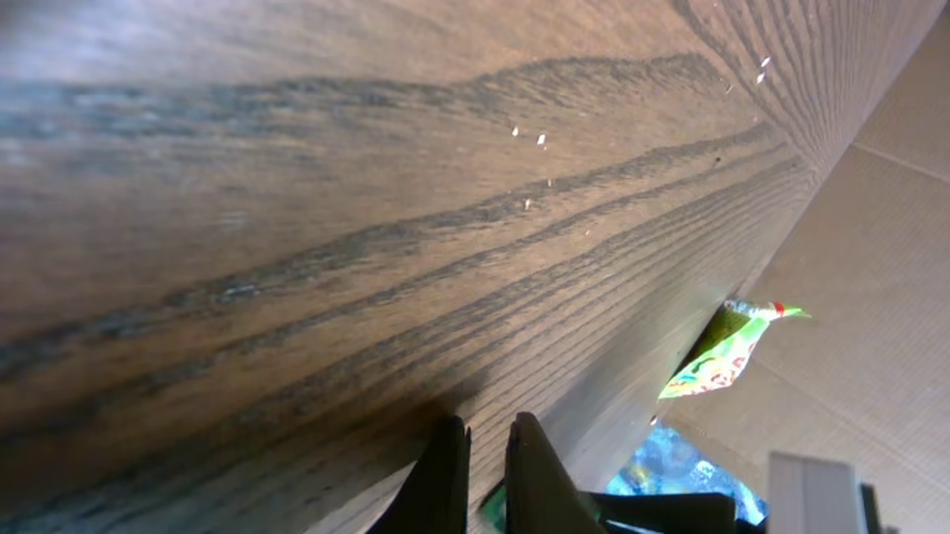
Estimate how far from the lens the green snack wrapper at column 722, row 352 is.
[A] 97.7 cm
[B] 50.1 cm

[B]

